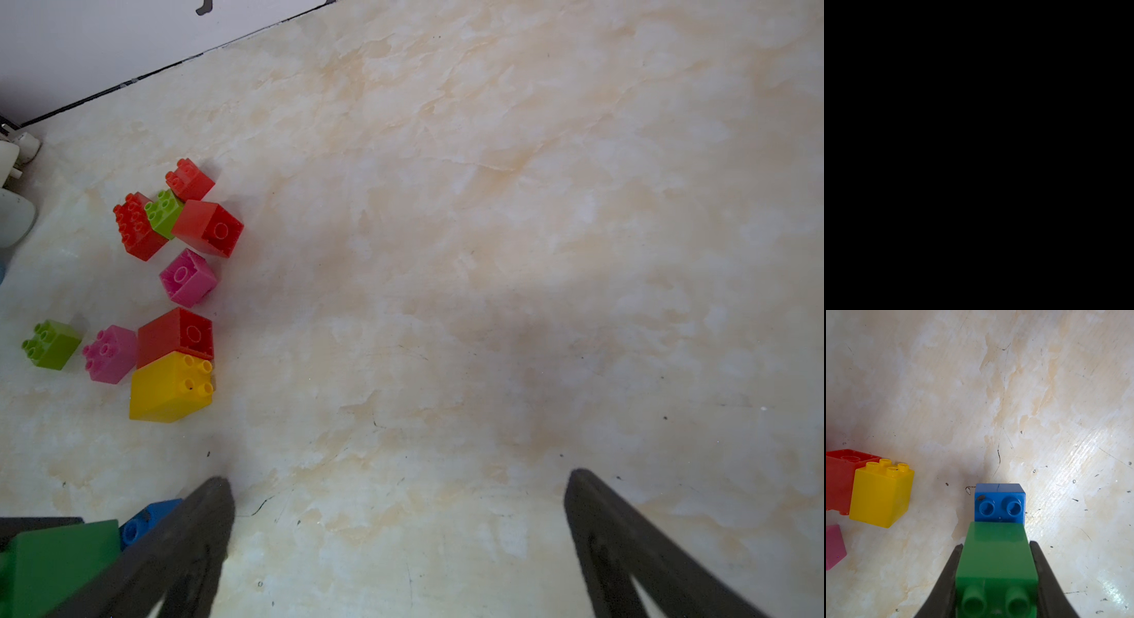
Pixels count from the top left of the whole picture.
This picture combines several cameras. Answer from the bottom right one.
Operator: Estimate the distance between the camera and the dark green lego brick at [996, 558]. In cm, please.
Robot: About 7.6 cm.
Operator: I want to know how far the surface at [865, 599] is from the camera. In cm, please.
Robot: Looks like 19.0 cm.
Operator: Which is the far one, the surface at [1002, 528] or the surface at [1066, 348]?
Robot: The surface at [1066, 348] is farther.
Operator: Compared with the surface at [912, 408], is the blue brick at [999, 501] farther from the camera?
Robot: No
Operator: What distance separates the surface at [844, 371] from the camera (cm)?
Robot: The camera is 15.2 cm from the surface at [844, 371].
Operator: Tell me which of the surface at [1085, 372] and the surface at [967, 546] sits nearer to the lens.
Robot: Going with the surface at [967, 546].
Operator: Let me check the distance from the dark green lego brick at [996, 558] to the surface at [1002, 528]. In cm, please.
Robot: Close to 2.2 cm.
